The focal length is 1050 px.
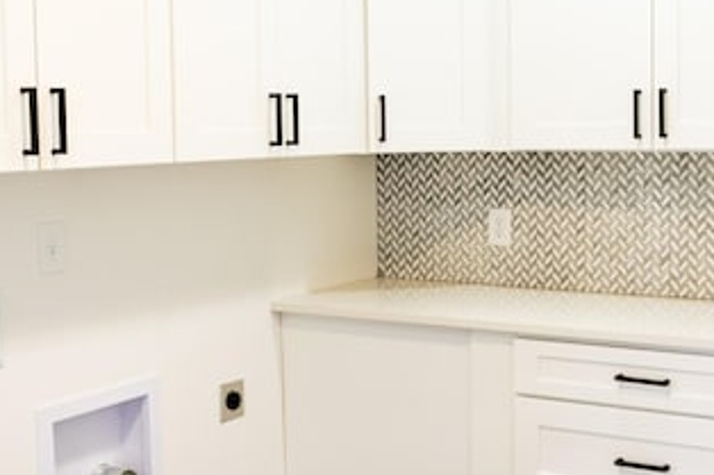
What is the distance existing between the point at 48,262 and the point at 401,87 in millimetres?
1154

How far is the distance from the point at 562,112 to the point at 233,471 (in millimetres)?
1446

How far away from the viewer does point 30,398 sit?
8.45ft

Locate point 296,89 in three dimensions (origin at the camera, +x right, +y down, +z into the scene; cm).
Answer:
(-17, -41, 291)

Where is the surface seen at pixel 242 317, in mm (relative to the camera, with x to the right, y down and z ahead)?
(-344, 238, 3212)

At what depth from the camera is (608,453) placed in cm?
277

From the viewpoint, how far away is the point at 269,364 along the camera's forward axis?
3307mm

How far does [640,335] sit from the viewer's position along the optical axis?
269 cm

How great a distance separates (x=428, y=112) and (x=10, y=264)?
129cm

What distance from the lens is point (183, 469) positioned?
3.02m

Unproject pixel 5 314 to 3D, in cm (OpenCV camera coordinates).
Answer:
(-82, 18, 252)

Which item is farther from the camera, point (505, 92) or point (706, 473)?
point (505, 92)

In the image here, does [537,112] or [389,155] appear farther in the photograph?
[389,155]

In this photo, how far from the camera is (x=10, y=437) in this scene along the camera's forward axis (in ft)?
8.29

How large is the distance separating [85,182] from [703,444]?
67.1 inches

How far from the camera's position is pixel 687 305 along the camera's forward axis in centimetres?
308

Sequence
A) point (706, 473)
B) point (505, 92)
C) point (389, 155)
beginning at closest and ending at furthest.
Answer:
point (706, 473) < point (505, 92) < point (389, 155)

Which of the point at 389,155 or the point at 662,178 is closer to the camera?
the point at 662,178

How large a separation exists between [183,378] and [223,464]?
318 mm

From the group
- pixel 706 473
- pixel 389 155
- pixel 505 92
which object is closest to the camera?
pixel 706 473

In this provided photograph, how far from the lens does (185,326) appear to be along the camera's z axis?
301cm

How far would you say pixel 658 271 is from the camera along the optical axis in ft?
10.6

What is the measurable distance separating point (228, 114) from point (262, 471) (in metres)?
1.19
